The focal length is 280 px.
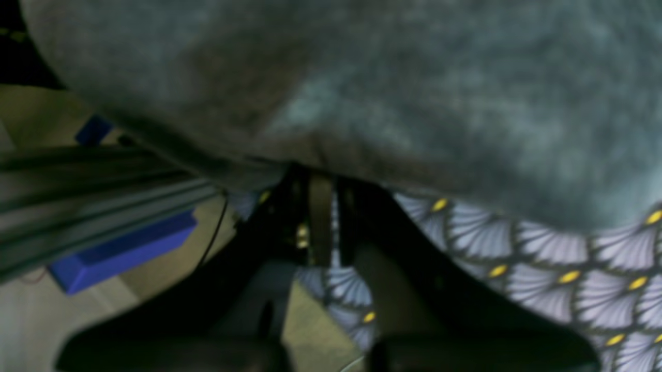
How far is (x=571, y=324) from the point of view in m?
0.121

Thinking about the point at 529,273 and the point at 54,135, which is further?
the point at 54,135

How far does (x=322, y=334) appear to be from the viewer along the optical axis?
97.5cm

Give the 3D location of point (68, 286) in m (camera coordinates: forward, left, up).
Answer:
(0.227, 0.214, -0.081)

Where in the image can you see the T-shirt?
[414,93]

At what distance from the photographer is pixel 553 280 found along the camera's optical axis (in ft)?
0.392

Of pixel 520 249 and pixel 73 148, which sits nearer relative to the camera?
pixel 520 249

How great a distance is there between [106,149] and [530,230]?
29.5 cm

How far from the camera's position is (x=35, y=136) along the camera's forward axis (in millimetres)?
1118

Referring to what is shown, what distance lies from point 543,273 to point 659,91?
7.8 centimetres

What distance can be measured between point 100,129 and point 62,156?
42 millimetres

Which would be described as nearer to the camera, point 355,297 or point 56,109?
point 355,297

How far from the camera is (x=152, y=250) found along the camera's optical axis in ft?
0.924

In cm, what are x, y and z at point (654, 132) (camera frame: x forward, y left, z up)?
(9.6, -11.2, 1.9)

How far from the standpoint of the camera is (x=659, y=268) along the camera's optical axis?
0.111m

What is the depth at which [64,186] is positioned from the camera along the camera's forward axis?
18.9 cm

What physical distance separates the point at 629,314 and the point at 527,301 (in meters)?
0.040

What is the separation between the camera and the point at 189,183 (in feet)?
0.922
